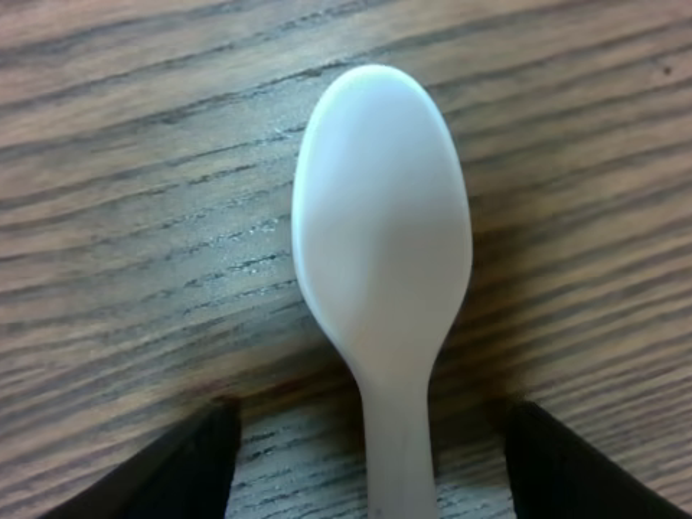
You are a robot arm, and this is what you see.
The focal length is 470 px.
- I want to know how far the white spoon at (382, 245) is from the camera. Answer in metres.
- 0.085 metres
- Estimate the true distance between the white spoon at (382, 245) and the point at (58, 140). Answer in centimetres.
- 6.5 centimetres
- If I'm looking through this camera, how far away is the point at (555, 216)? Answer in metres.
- 0.092 metres
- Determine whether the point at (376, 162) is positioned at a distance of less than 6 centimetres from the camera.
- no
